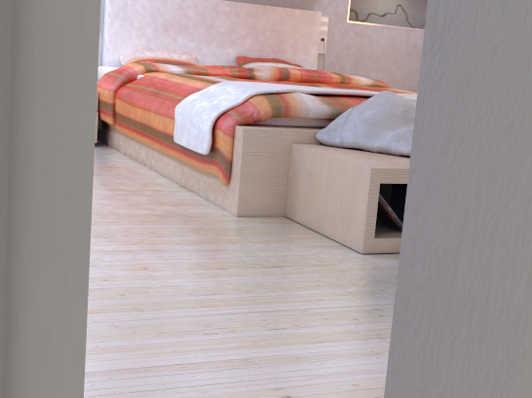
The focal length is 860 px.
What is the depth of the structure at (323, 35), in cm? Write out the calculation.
Edge pixels: (325, 16), (321, 54)
Actual span ≈ 30.0 cm
Apparent span = √((325 − 321)² + (54 − 16)²) = 38 px
Distance from the camera = focal length × actual span ÷ apparent span = 860 × 30.0 ÷ 38 = 678.9 cm
